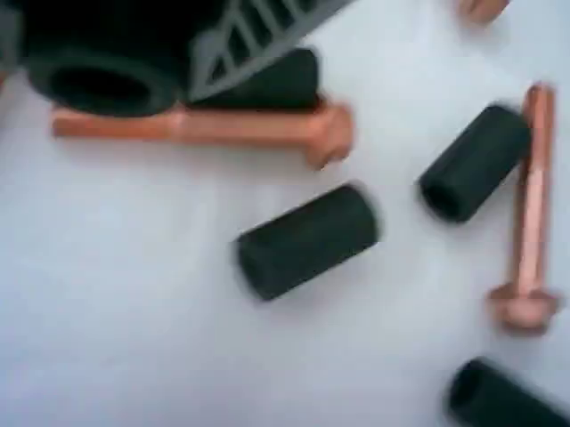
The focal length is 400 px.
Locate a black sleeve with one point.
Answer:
(90, 80)

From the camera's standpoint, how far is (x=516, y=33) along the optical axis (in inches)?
7.19

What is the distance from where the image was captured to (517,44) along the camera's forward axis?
0.183 meters

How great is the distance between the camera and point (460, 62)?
18.0cm

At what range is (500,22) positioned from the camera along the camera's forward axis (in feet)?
0.599

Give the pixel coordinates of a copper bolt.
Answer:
(197, 124)

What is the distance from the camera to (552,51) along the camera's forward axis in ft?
0.600
